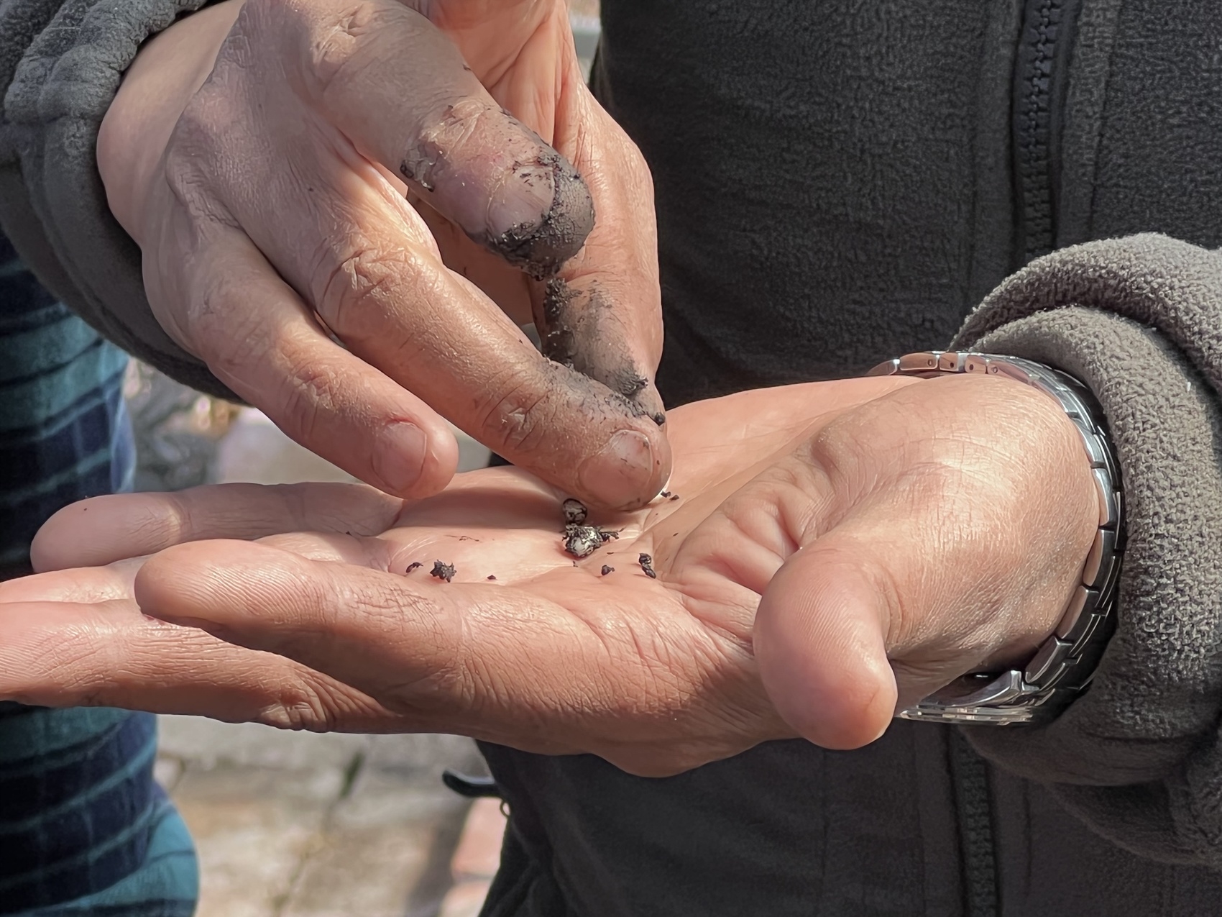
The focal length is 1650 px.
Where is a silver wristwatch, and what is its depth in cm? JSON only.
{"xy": [1096, 575], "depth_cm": 26.8}
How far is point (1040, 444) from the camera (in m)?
0.262
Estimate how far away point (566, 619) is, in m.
0.261
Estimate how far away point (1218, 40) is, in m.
0.303
